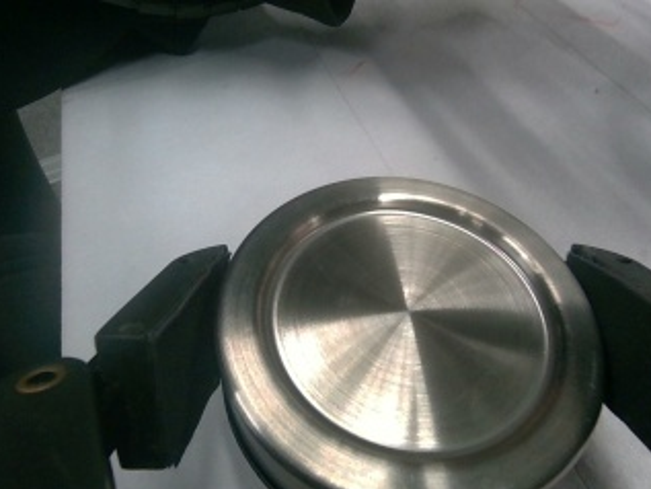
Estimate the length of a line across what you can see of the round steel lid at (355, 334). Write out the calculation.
Real size ≈ 6.4 cm
Edges: (220, 334), (594, 334)
Size in pixels = 594 − 220 = 374 px
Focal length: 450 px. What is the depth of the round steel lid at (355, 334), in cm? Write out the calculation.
Distance = focal length × real size ÷ size in pixels = 450 × 6.4 ÷ 374 = 7.7 cm
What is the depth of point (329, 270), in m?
0.082
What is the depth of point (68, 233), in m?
0.146
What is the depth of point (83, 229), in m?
0.146
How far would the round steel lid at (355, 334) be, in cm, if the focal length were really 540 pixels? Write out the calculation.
Distance = focal length × real size ÷ size in pixels = 540 × 6.4 ÷ 374 = 9.2 cm
